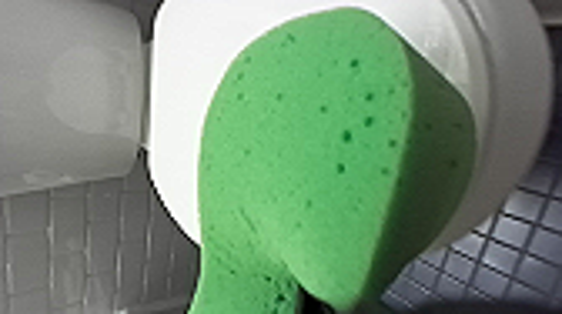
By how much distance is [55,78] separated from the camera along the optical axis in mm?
460

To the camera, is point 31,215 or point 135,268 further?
point 135,268

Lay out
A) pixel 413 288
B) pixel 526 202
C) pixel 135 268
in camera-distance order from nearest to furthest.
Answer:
pixel 526 202
pixel 413 288
pixel 135 268

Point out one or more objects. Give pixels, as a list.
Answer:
- white lid [178, 125]
- sponge [336, 168]

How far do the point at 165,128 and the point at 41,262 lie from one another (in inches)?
21.07

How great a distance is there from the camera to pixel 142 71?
0.547 m

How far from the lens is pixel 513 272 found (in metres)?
0.499

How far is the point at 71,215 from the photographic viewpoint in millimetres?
713

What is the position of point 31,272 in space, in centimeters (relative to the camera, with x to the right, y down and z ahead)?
(-57.6, 26.9, 69.1)

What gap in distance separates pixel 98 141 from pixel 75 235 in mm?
342

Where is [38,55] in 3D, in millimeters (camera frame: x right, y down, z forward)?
(-352, -157, 435)

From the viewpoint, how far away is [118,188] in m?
0.772

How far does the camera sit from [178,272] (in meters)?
0.988

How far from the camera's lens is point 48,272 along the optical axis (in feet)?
2.348

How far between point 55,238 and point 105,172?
27.6 centimetres

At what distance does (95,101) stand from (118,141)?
0.088 meters

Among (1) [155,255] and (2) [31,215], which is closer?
(2) [31,215]

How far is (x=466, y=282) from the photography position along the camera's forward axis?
21.61 inches
